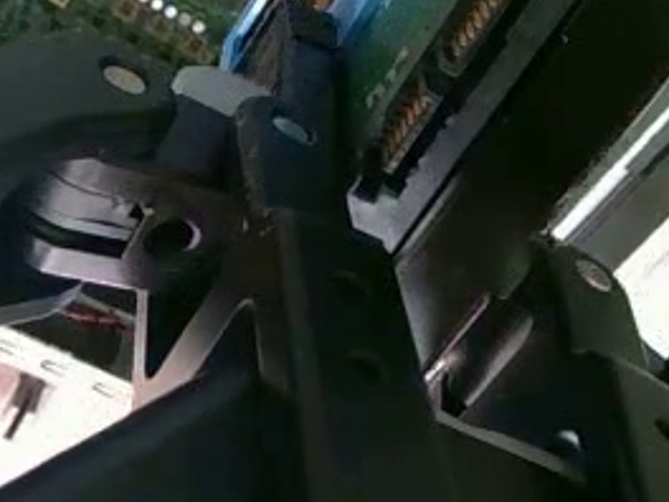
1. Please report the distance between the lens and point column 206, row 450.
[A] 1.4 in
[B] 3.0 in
B
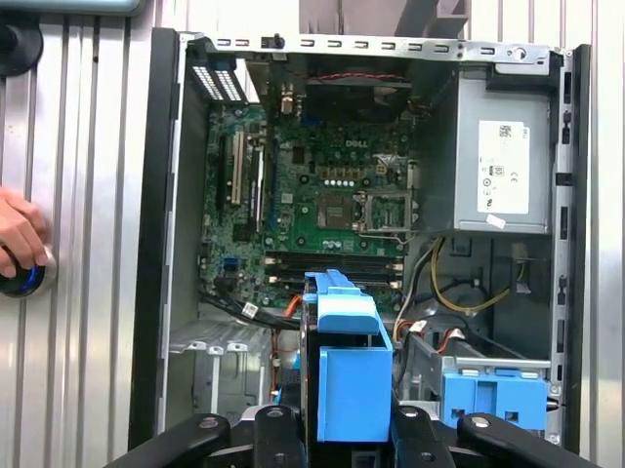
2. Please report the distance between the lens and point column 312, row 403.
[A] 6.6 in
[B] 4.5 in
B
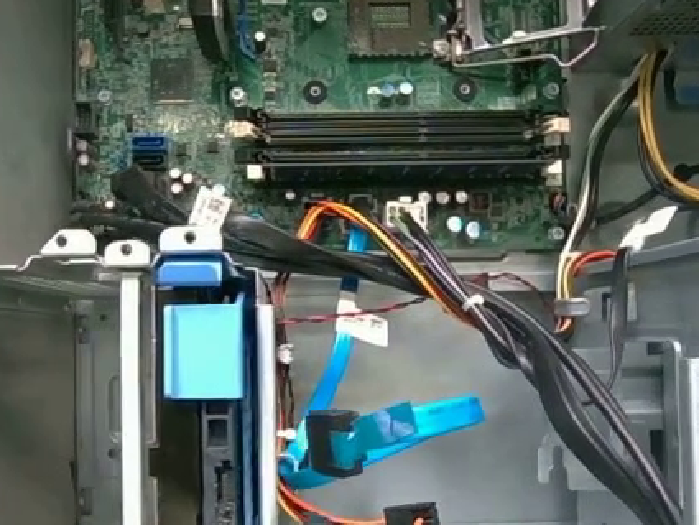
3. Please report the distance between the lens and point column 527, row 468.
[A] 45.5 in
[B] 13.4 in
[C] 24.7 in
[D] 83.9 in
B
